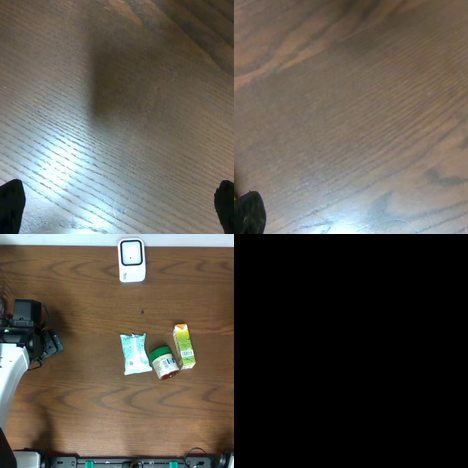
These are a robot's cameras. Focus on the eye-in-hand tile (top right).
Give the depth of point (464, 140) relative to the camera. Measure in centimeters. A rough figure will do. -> approximately 30 cm
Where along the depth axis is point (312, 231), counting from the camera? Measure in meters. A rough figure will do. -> approximately 0.31 m
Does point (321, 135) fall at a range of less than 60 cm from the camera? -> yes
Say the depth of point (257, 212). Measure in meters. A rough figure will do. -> approximately 0.10 m
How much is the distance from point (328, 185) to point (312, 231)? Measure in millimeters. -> approximately 54 mm
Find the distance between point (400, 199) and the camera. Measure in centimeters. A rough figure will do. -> approximately 30 cm
